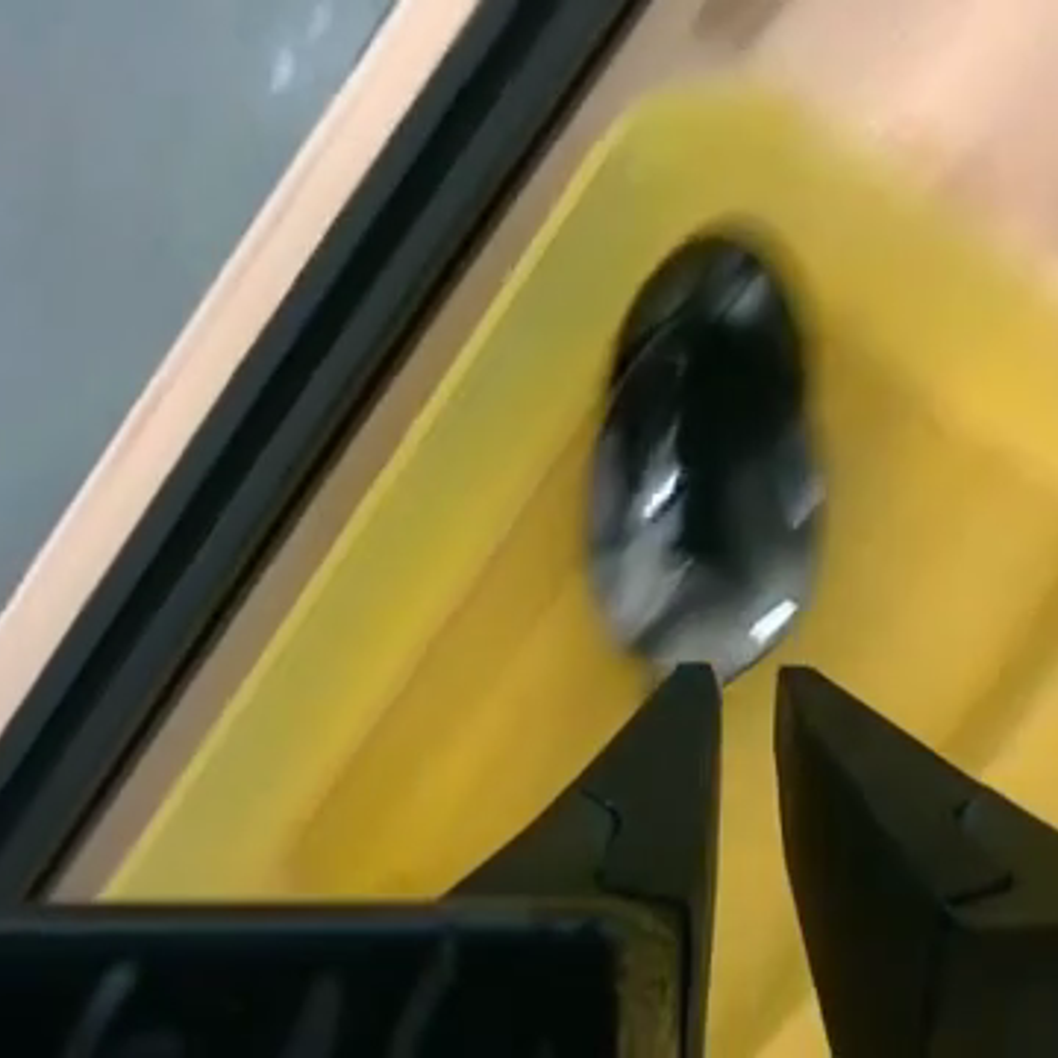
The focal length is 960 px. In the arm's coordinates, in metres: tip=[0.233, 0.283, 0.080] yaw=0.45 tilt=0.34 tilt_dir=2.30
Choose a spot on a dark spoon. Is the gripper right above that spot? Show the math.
Dark spoon: pixel (712, 501)
Where the gripper would land: (752, 629)
Gap right in the image ≈ -0.007 m
Gap up in the image ≈ 0.024 m
Image right, in the arm's axes = (cos(yaw), sin(yaw)) = (cos(0.45), sin(0.45)) = (0.900, 0.435)
Image up, in the arm's axes = (-sin(yaw), cos(yaw)) = (-0.435, 0.900)
Move = gap right × image right + gap up × image up = -0.007 × (0.900, 0.435) + 0.024 × (-0.435, 0.900) = (-0.017, 0.019) m
Target = tip + move = (0.233, 0.283) + (-0.017, 0.019) = (0.216, 0.302) m
Length of the move = √((-0.017)² + 0.019²) = 0.025 m
Lined up (within 0.02 m)? 0.025 ≥ 0.02, so no
